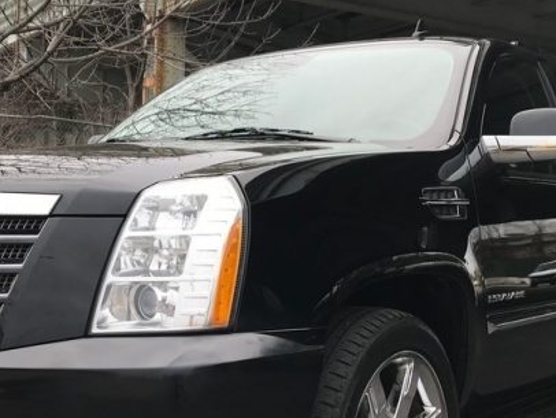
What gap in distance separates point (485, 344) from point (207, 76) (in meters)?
1.97

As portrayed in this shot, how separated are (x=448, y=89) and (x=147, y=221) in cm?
165

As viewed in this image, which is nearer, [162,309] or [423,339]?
[162,309]

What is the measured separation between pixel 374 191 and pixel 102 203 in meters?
0.87

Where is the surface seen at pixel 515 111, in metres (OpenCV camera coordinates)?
(1.00, -0.40, 3.78)

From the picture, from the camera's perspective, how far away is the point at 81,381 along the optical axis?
2048 mm

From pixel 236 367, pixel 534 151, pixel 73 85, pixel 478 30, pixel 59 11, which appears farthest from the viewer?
pixel 478 30

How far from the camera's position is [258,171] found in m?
2.41

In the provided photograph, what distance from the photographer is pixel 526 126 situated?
334 centimetres

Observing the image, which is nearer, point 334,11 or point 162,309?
point 162,309

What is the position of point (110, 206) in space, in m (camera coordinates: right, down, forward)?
(-0.44, -0.01, 2.26)

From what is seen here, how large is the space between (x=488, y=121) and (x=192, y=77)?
1599mm

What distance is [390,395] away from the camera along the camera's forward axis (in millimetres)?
2765

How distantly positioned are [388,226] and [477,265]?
1.93 ft

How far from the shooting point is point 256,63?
4.24 m

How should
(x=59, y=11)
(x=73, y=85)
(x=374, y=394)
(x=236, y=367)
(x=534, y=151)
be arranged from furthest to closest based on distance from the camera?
(x=73, y=85)
(x=59, y=11)
(x=534, y=151)
(x=374, y=394)
(x=236, y=367)

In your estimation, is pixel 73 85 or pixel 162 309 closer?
pixel 162 309

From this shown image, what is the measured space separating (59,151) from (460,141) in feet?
4.72

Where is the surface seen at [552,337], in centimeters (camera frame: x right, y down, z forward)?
(115, 54, 371)

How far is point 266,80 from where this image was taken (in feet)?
13.0

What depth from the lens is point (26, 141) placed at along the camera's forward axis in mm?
11572

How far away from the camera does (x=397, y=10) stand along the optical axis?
13.2 meters

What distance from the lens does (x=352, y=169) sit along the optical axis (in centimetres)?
265
